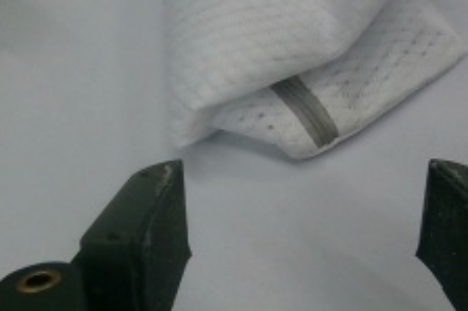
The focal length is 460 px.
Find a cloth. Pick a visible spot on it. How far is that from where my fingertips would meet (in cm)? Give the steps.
Where the fingertips would meet: at (315, 205), depth ≈ 11.2 cm
Cloth: at (312, 38), depth ≈ 17.1 cm
Ahead = object depth - fingertip depth = 17.1 - 11.2 = 5.9 cm
Right of the fingertips ≈ 0.4 cm
Down from the fingertips ≈ -6.0 cm
Straight-line distance = √(ahead² + right² + down²) = √(5.9² + 0.4² + (-6.0)²) = 8.4 cm
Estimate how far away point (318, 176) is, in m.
0.17
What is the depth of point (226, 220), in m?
0.17
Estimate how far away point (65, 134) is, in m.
0.21
